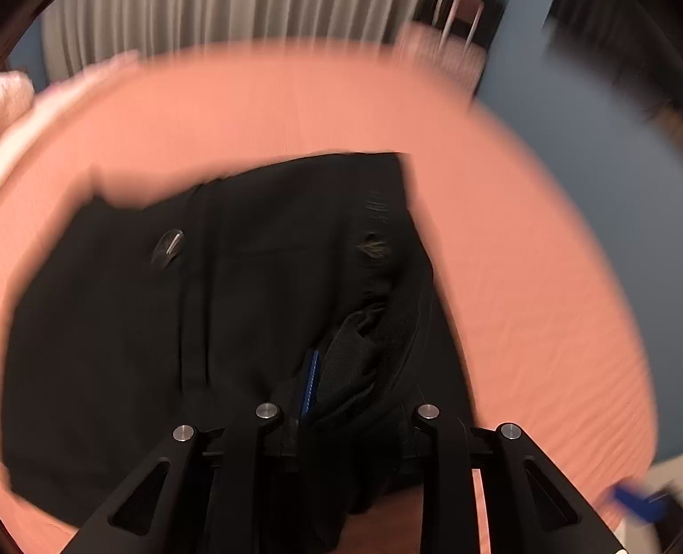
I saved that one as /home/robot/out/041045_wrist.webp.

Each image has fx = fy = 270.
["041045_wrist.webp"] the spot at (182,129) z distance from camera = 27 centimetres
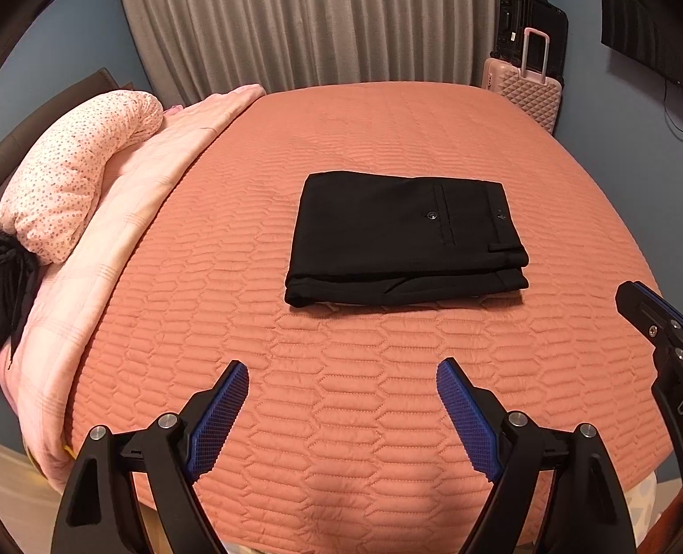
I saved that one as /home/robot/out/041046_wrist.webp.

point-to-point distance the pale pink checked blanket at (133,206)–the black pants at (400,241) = 57 centimetres
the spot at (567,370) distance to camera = 23 centimetres
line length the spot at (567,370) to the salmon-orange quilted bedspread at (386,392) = 23 centimetres
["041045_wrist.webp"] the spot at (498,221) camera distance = 28 centimetres
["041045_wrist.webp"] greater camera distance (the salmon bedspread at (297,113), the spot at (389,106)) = The spot at (389,106)
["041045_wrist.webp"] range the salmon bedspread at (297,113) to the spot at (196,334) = 32 centimetres
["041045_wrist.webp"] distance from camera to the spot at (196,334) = 15 centimetres
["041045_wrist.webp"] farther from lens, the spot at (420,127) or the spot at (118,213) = The spot at (420,127)
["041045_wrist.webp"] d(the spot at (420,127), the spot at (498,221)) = 21 centimetres
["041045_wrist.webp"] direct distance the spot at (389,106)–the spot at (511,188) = 24 centimetres
